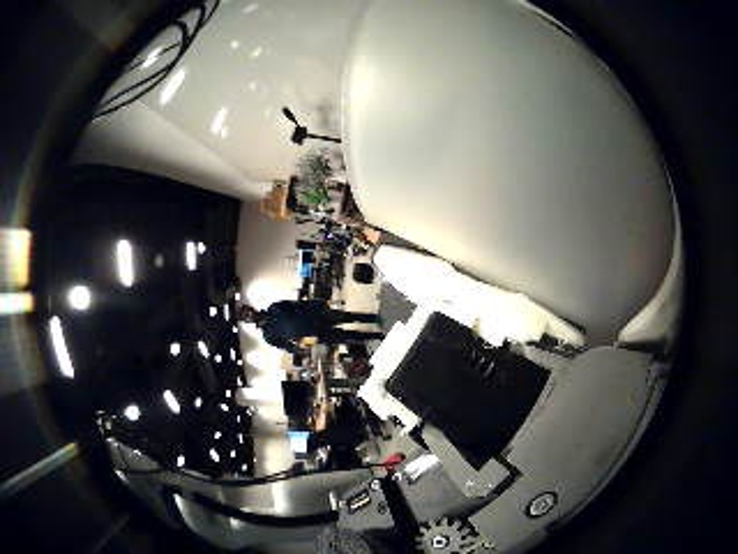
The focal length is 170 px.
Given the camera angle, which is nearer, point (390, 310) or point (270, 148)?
point (390, 310)

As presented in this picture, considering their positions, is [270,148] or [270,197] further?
[270,197]

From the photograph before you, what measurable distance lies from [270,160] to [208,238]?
151.41 inches

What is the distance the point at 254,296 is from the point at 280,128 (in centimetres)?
588.5

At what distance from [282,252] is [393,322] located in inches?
226.44

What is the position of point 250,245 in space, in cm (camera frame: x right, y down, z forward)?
(-394.3, -91.5, 512.0)

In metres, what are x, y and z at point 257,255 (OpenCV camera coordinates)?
(-3.721, -0.611, 5.229)

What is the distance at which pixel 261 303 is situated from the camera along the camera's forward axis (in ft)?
17.911

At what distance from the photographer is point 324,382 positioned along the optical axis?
1696 mm

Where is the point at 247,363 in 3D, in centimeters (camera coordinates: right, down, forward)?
(-450.8, 332.7, 528.3)

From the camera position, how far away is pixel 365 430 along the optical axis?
2.233m

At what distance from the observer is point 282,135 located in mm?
944

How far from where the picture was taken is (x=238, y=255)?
5.060m

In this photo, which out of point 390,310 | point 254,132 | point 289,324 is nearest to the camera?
point 390,310

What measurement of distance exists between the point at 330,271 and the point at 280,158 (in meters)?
4.334

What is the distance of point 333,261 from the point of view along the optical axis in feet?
18.361

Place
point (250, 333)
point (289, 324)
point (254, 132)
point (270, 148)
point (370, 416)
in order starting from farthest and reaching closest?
point (250, 333)
point (370, 416)
point (289, 324)
point (270, 148)
point (254, 132)

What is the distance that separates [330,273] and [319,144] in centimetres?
465.7

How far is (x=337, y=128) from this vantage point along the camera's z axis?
0.835m

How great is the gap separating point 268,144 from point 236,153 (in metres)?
0.493

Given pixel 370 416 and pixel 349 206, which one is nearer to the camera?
pixel 349 206

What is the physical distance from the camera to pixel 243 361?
522.7cm

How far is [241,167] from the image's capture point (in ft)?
5.293
